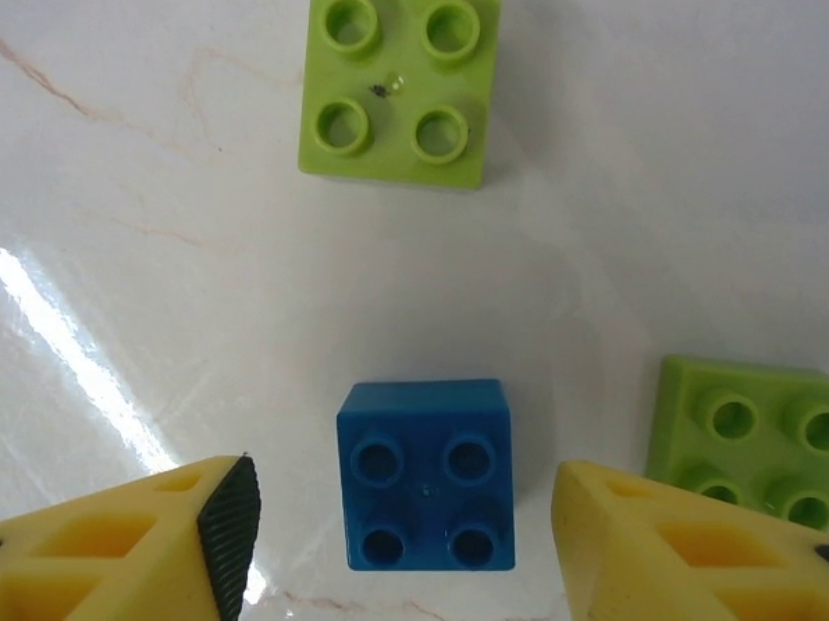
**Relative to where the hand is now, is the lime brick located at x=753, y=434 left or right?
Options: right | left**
right

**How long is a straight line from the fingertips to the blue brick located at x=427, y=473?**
6 millimetres

